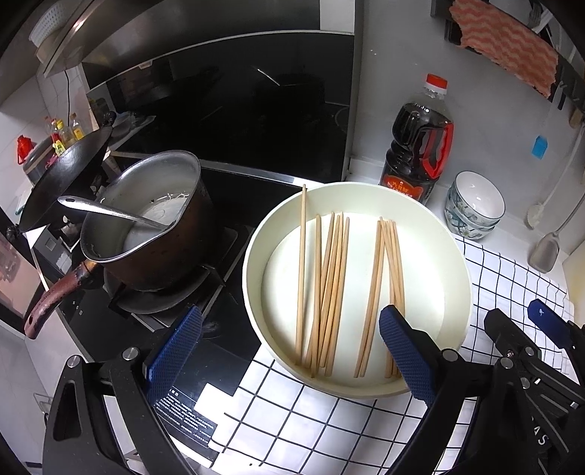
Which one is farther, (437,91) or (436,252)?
(436,252)

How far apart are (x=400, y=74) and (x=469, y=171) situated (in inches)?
8.64

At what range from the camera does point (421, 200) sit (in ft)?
1.125

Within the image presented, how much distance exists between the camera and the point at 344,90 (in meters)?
0.281

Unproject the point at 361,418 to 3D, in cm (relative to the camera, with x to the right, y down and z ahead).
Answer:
(8.3, 21.6, 20.4)

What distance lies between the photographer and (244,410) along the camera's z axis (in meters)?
0.211

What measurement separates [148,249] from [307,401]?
0.245m

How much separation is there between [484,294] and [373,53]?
45.1 centimetres

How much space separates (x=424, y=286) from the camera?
0.934ft

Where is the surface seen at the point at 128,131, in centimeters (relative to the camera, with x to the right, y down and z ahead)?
(-73.2, -48.0, 75.9)

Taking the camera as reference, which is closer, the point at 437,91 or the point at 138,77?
the point at 437,91

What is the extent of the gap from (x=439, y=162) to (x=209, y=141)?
1.503 ft

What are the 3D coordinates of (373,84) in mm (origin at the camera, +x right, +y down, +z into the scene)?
(141, -268, 320)

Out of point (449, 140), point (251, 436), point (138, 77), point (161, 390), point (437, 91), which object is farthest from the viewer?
point (138, 77)

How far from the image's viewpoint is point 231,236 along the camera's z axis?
37.3 cm

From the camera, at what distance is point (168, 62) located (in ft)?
1.039

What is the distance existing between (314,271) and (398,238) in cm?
14.7

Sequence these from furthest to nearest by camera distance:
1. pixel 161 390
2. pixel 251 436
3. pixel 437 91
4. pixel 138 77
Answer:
pixel 138 77, pixel 437 91, pixel 251 436, pixel 161 390

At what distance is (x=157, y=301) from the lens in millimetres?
264

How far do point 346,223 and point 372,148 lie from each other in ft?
0.629

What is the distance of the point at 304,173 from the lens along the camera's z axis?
43.4cm

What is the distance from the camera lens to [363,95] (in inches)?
13.54

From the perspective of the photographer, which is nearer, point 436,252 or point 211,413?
point 211,413
